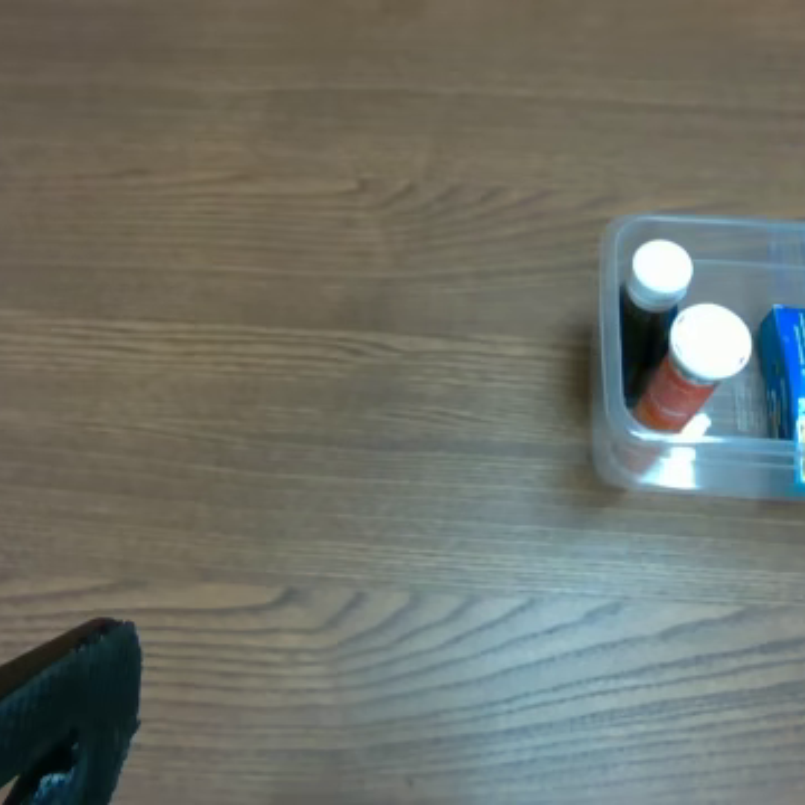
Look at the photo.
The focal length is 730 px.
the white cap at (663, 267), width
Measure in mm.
About 26mm

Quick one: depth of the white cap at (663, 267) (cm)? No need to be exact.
About 35cm

